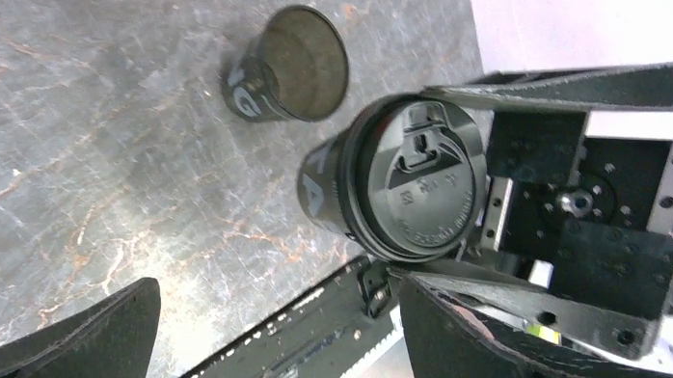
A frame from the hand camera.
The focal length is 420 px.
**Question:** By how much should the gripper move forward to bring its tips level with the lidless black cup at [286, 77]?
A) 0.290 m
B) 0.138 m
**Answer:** A)

